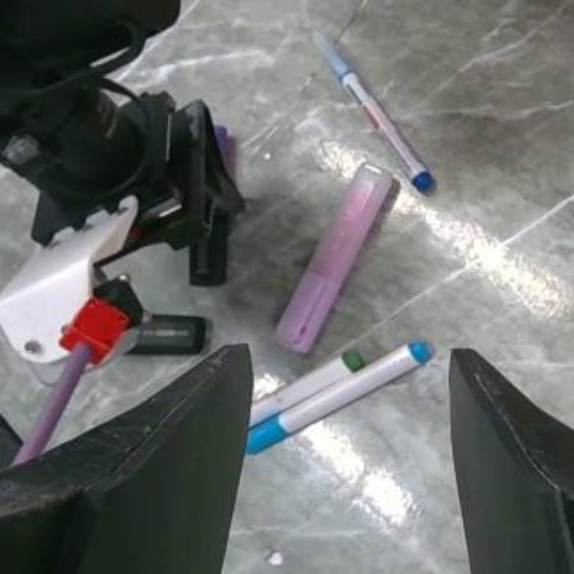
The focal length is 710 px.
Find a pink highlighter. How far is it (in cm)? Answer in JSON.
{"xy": [331, 261], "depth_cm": 40.6}
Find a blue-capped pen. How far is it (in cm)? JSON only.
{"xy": [419, 172], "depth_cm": 40.3}
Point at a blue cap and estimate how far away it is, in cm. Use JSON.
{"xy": [269, 431], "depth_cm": 40.0}
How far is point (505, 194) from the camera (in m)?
0.393
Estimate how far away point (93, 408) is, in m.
0.461
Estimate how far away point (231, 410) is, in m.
0.132
